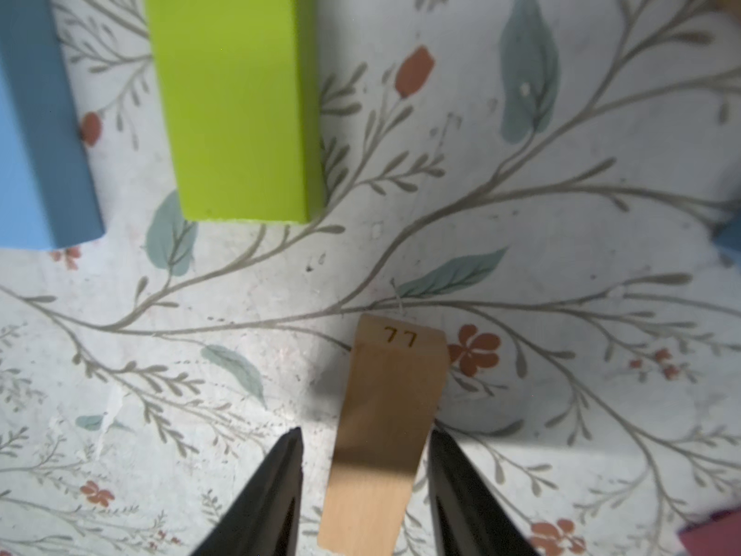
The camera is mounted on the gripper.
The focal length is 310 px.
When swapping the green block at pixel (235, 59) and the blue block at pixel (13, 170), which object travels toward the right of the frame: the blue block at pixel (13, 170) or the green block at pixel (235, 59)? The blue block
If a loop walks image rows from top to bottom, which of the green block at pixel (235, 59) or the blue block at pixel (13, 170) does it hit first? The green block
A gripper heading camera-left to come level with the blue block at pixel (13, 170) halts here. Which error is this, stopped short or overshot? Stopped short
